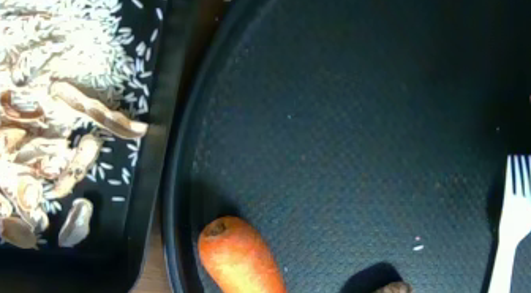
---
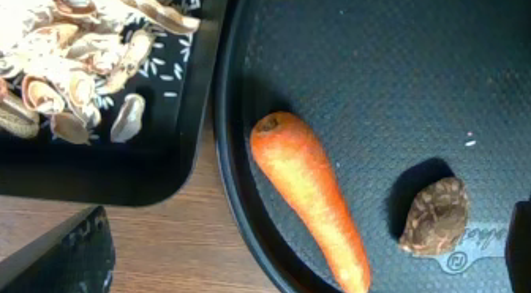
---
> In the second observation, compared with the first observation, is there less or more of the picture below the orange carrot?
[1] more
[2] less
[1]
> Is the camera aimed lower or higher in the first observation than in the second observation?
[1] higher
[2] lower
[1]
